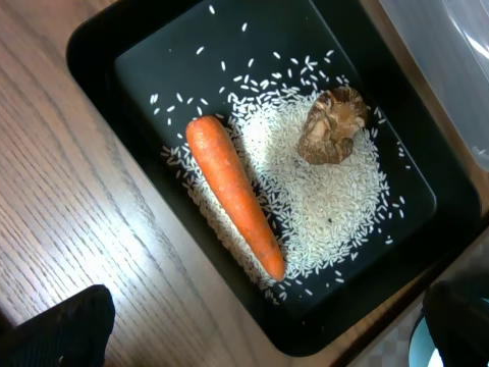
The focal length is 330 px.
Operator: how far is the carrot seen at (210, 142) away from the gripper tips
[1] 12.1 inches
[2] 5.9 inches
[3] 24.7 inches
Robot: 2
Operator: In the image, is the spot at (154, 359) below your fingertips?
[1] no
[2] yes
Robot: 2
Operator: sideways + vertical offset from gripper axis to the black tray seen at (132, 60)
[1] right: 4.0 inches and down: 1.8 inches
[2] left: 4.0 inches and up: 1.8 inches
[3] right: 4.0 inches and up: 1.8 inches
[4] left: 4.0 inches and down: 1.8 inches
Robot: 2
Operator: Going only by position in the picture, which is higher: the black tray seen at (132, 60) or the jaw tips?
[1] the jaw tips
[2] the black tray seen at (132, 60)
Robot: 2
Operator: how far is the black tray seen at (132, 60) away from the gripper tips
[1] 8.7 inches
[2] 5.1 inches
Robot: 1
